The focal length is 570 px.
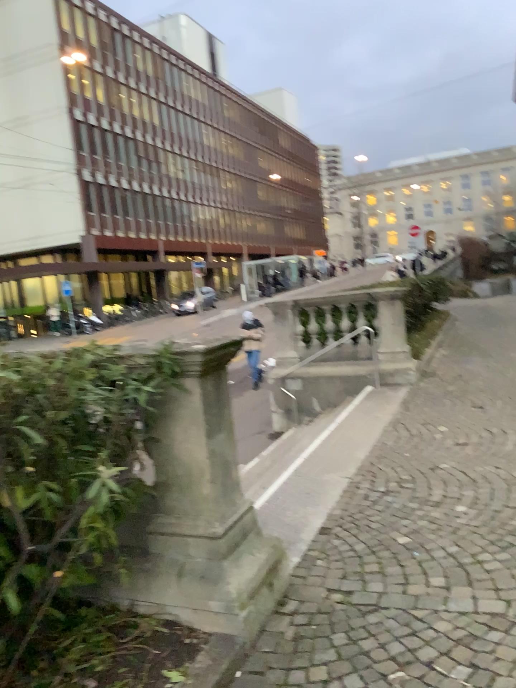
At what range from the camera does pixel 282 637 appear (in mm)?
2721

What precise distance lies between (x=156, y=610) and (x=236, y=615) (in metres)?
0.40

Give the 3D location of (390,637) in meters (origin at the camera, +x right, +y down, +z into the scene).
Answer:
(0.61, 1.38, 2.60)

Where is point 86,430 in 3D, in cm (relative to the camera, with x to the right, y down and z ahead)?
(-80, 44, 266)

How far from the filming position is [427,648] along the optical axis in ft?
8.16

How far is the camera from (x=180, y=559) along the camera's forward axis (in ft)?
9.27

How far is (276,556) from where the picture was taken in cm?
323

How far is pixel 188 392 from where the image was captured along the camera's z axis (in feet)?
9.39

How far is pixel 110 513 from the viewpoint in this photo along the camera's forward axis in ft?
8.59

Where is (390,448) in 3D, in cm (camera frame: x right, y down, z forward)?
(116, 98, 498)

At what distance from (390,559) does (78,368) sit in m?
2.12

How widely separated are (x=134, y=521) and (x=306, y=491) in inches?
76.8

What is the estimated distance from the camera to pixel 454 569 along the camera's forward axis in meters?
3.17

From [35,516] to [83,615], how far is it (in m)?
0.61

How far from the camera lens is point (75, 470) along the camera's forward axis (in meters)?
2.29

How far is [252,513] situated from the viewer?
3357mm

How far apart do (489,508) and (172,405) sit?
2452 millimetres
